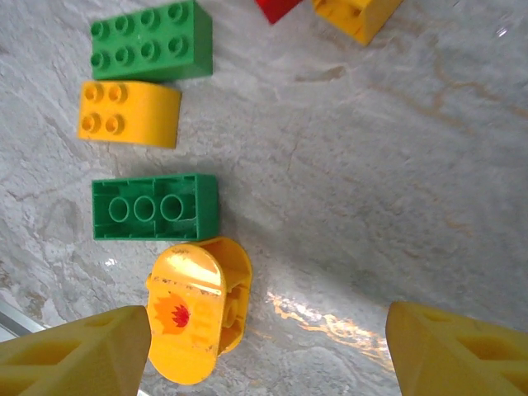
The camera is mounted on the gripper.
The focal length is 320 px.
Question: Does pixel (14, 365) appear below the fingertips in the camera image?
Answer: Yes.

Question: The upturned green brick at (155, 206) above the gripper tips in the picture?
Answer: Yes.

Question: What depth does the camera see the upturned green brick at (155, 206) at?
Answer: Depth: 15.8 centimetres.

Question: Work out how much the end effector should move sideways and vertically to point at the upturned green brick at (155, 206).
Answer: 5.5 centimetres to the left and 0.1 centimetres up to line up with the upturned green brick at (155, 206).

